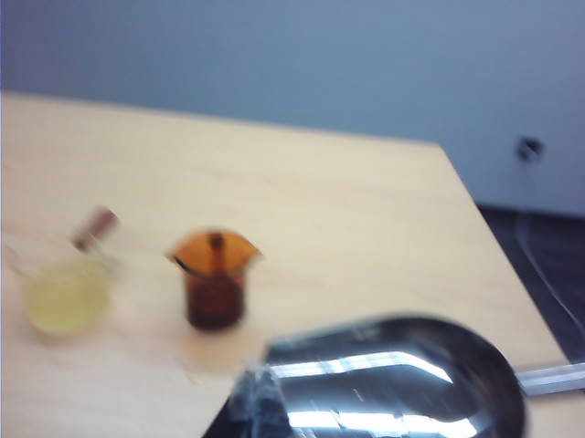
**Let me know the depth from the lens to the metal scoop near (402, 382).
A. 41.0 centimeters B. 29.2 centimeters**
B

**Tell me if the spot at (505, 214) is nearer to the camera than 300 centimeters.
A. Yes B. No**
A

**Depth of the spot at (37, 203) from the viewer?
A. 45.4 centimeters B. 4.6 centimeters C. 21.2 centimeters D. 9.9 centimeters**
A

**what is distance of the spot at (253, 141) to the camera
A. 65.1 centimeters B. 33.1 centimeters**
A

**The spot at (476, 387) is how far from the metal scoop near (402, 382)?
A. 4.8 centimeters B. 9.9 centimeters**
A

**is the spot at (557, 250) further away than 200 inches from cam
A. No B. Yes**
A

